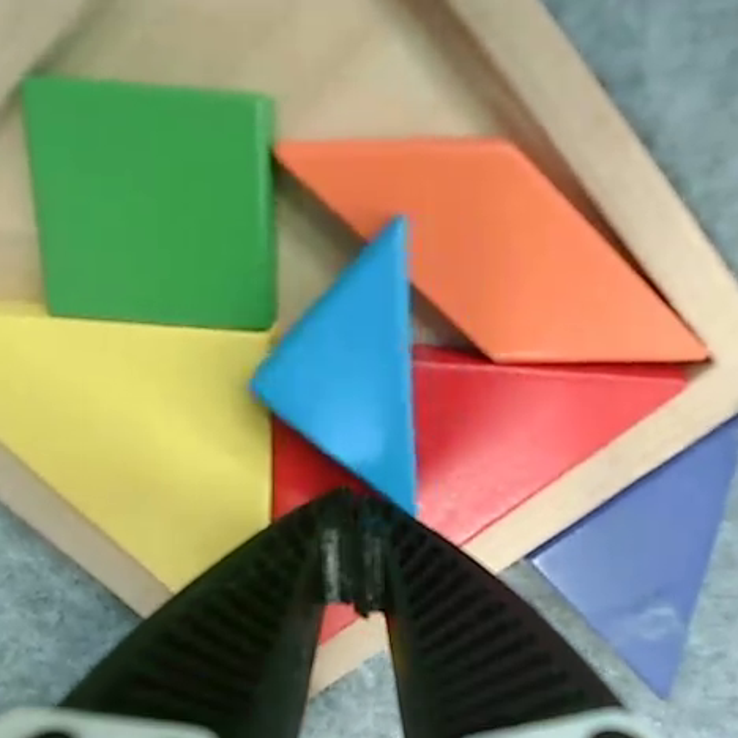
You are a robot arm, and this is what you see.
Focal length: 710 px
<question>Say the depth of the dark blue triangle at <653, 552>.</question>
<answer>0.130 meters.</answer>
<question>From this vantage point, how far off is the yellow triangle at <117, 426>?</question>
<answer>0.120 meters.</answer>
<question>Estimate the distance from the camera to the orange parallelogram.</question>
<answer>0.108 meters.</answer>
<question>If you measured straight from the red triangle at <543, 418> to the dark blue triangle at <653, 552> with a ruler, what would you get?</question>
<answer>0.036 meters.</answer>
